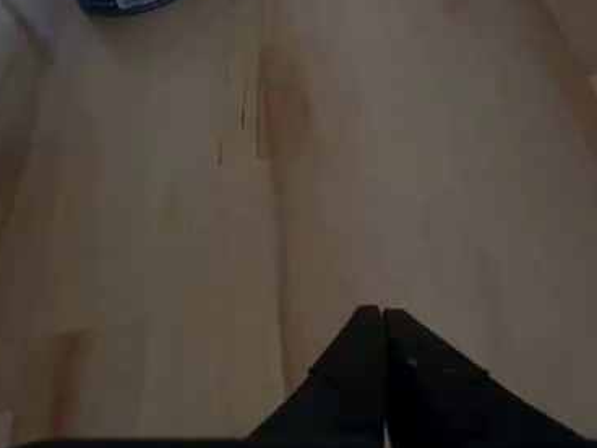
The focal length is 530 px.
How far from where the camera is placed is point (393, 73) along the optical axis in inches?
9.33

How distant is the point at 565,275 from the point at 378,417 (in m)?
0.13

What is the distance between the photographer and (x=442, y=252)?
183 millimetres

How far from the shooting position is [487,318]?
0.17 metres

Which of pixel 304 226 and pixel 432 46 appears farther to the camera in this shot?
pixel 432 46

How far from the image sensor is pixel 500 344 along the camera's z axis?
161mm

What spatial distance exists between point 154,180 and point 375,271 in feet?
0.34

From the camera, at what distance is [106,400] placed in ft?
0.58

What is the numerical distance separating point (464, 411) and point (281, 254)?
136 millimetres

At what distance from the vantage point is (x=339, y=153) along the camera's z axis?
0.713ft

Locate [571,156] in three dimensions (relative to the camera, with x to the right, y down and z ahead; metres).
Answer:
(0.105, -0.026, 0.195)

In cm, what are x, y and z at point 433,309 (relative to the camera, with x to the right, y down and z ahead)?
(4.5, 2.9, 17.2)

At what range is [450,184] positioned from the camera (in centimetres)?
19.8

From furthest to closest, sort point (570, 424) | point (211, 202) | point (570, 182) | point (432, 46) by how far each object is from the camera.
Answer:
point (432, 46)
point (211, 202)
point (570, 182)
point (570, 424)

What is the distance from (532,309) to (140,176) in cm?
16.5

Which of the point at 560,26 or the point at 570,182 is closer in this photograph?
the point at 570,182

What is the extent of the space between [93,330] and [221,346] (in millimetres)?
49

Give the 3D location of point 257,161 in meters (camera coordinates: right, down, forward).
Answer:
(-0.017, -0.026, 0.223)

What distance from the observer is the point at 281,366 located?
17.2cm

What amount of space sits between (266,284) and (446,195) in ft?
0.25

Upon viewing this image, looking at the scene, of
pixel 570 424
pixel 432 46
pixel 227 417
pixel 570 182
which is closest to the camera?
pixel 570 424

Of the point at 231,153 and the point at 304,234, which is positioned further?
the point at 231,153

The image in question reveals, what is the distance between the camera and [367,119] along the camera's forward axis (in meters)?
0.23
